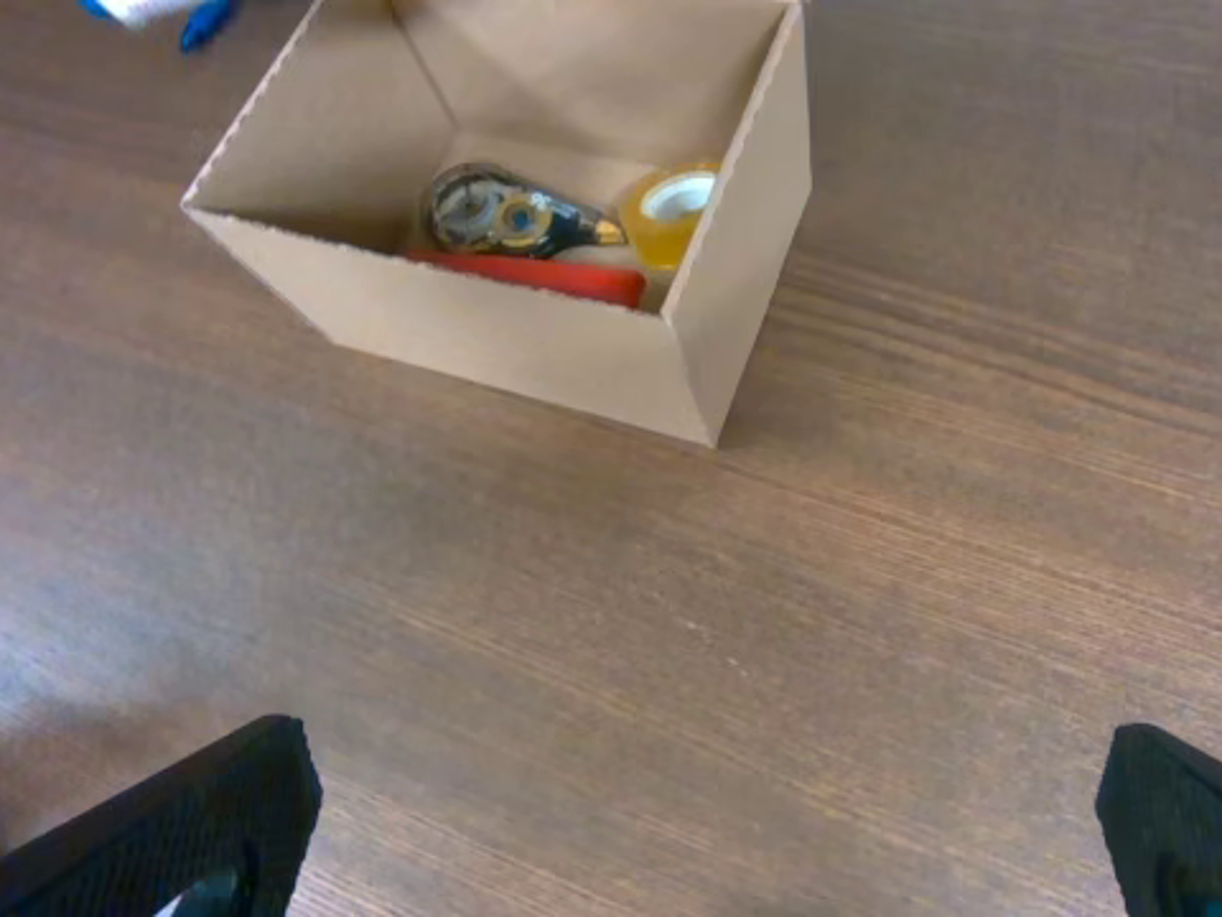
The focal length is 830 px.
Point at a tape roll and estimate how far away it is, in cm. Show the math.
Position in the image: (663, 202)
Edge pixels: (640, 258), (679, 170)
Size in the image = sqrt((679 - 640)^2 + (258 - 170)^2) = 96 px
True size: about 4.4 cm
Depth = focal length * true size / size in the image = 830 * 4.4 / 96 = 38.0 cm
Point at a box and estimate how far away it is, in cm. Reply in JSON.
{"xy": [584, 90], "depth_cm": 36.3}
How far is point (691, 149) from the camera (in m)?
0.378
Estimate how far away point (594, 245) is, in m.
0.384
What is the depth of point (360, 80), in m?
0.348
